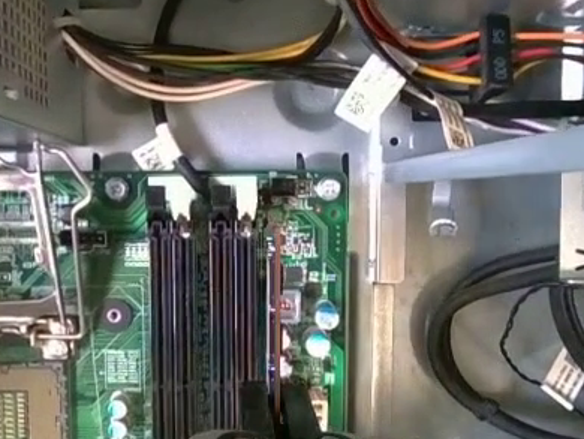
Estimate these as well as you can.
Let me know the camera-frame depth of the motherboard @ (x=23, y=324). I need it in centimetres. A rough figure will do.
19 centimetres.

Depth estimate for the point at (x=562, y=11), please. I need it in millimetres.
187 millimetres.

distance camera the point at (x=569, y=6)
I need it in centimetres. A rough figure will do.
18 centimetres.

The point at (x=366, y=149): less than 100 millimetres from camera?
No.

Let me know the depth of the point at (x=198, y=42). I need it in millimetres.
208 millimetres.

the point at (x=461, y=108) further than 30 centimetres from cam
No.

